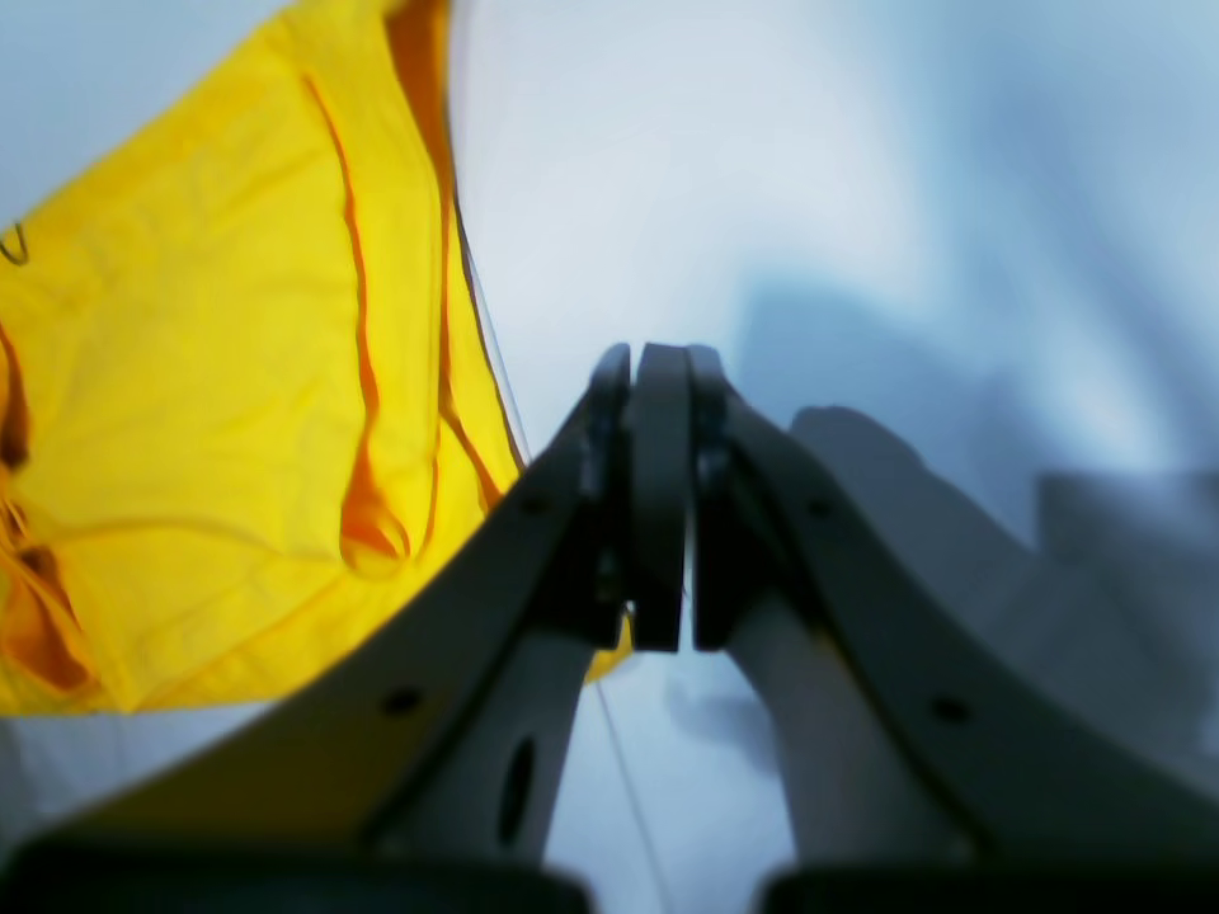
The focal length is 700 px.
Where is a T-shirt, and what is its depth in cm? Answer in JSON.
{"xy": [175, 419], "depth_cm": 25.1}
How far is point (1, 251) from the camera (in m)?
0.281
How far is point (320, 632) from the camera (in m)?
0.239
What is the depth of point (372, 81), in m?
0.194
